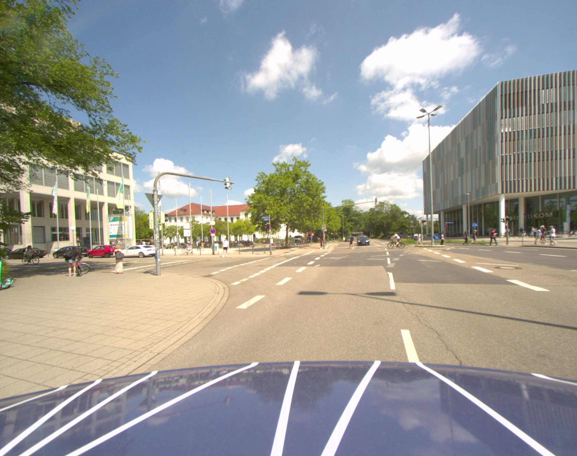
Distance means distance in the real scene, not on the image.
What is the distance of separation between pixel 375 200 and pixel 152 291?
2748 centimetres

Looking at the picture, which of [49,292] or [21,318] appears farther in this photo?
[49,292]

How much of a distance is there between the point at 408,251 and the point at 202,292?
19.1 m

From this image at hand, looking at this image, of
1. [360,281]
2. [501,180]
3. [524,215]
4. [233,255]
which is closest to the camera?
[360,281]

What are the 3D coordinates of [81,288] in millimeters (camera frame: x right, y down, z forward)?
(-7897, 2341, 9270)

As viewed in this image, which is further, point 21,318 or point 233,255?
point 233,255

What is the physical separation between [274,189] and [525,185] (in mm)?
44988

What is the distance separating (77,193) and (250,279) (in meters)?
45.2

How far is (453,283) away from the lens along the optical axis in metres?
7.48

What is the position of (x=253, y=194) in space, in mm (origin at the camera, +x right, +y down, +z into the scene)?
(-4568, -4309, 31781)

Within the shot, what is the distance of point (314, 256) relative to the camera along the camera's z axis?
21.2 m

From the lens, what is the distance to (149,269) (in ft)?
52.2

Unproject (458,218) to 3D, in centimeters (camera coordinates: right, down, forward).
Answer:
(5068, -282, 6915)

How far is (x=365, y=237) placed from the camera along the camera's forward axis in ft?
128

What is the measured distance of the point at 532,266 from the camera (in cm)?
975

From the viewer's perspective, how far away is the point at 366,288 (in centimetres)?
739

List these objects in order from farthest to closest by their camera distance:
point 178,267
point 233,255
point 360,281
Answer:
point 233,255, point 178,267, point 360,281

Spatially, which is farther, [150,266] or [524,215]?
[524,215]

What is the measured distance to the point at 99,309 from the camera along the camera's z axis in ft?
20.4

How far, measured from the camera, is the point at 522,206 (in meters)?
47.3

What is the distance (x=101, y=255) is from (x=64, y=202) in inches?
973

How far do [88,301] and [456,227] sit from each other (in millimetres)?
83627

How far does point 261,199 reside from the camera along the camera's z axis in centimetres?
2860
